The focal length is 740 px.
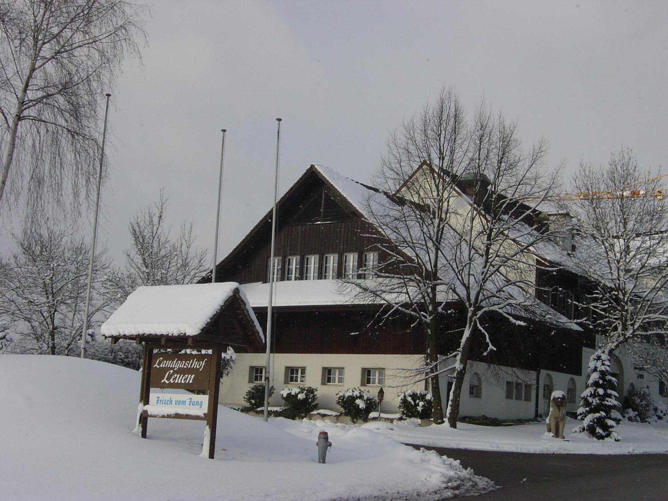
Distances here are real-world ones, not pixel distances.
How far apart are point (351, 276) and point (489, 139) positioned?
797 cm

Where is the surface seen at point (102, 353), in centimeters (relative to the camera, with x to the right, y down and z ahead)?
(-1230, 545, 3919)

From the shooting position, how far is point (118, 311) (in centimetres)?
1312

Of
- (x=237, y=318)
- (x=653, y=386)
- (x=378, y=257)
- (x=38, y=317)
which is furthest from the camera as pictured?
(x=653, y=386)

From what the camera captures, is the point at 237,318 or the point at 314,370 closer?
the point at 237,318

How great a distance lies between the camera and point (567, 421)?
35500 millimetres

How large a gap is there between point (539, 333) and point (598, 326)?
8892 millimetres

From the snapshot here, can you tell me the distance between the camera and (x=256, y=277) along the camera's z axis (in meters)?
35.6

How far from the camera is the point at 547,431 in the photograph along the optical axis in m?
27.5

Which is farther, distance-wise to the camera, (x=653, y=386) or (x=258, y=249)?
(x=653, y=386)

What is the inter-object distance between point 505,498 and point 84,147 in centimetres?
1084

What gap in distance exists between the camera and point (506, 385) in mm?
34312

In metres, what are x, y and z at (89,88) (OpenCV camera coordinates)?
(-5.21, -3.44, 15.70)

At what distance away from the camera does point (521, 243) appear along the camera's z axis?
2772 cm

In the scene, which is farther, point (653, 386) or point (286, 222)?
point (653, 386)

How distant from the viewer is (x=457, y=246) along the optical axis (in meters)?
27.0

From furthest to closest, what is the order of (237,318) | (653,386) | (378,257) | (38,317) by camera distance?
(653,386)
(38,317)
(378,257)
(237,318)

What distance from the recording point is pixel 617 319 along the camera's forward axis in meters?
35.8

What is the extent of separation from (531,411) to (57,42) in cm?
2875

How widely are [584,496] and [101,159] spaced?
12.0 m

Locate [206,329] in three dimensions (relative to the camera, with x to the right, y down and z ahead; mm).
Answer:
(-2151, 1335, 12422)

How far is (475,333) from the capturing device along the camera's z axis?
29359 mm

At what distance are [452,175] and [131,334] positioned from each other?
17.6 meters
